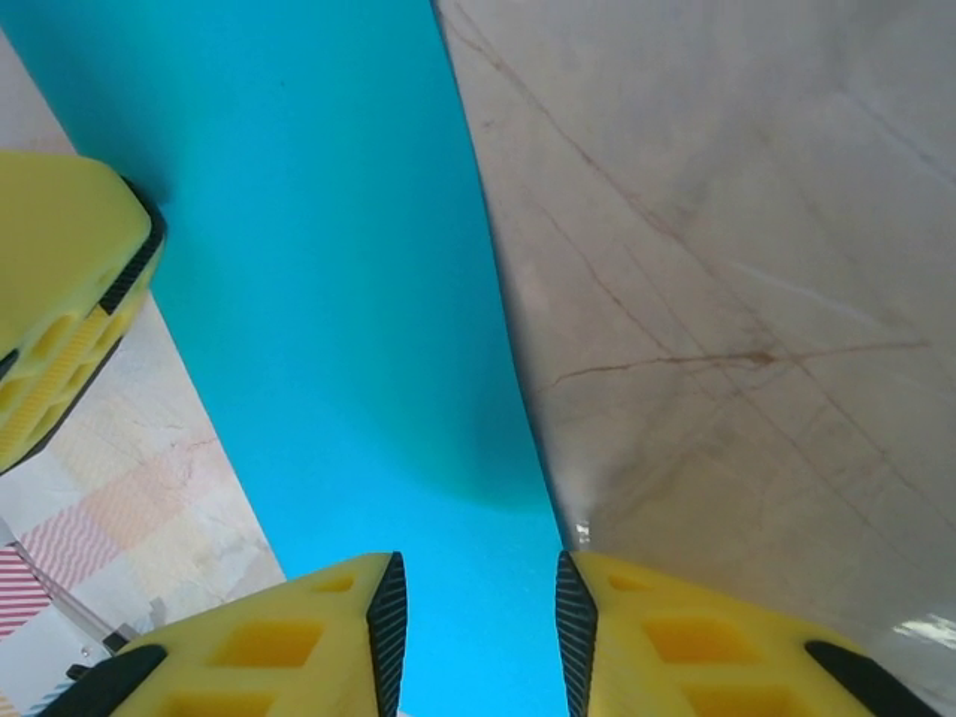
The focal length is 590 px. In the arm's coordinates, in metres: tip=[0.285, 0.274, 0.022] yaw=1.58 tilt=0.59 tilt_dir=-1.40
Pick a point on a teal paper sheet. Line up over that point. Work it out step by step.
Teal paper sheet: pixel (293, 133)
Where the gripper would land: (519, 531)
Offset right in the picture ≈ -0.039 m
Offset up in the picture ≈ 0.062 m
Picture right, in the arm's axes = (cos(yaw), sin(yaw)) = (cos(1.58), sin(1.58)) = (-0.009, 1.000)
Picture up, in the arm's axes = (-sin(yaw), cos(yaw)) = (-1.000, -0.009)
Move = offset right × picture right + offset up × picture up = -0.039 × (-0.009, 1.000) + 0.062 × (-1.000, -0.009) = (-0.062, -0.040) m
New position = tip + move = (0.285, 0.274) + (-0.062, -0.040) = (0.223, 0.234) m
Distance to move = √((-0.062)² + (-0.040)²) = 0.074 m
Lined up before moving (within 0.02 m)? 0.074 ≥ 0.02, so no
